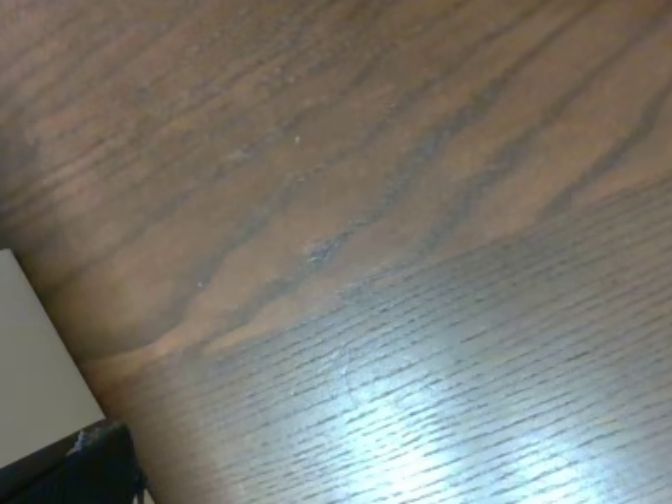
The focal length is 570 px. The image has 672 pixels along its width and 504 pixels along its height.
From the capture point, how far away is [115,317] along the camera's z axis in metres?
0.24

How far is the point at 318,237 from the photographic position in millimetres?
211

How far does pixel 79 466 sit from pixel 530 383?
0.16 m

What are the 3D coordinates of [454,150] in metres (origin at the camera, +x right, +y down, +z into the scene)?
(0.041, -0.035, 0.191)

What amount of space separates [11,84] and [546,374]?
0.23 meters

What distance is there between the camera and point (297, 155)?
205 mm

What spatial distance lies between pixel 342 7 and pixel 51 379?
0.593 ft

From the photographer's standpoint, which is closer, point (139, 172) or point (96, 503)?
point (96, 503)

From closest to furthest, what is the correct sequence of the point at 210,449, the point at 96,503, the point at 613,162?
the point at 96,503 < the point at 613,162 < the point at 210,449

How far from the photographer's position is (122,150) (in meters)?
0.22

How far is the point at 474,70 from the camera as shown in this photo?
0.18 meters

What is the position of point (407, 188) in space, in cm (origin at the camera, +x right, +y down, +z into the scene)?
(2.6, -2.2, 19.8)

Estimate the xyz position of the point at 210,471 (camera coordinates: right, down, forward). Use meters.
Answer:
(-0.053, 0.095, 0.248)

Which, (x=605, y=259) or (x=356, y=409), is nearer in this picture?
(x=605, y=259)

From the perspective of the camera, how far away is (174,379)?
0.24 m

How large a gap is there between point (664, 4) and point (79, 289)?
237 millimetres

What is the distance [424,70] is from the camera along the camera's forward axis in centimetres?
18.7

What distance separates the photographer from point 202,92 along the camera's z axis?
20.8 centimetres

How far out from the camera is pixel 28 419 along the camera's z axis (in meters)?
0.22

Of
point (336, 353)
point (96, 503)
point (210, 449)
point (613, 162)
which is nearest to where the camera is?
point (96, 503)

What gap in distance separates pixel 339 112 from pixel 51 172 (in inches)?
4.60

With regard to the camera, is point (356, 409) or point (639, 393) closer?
point (639, 393)

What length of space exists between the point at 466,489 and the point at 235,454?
0.322 feet
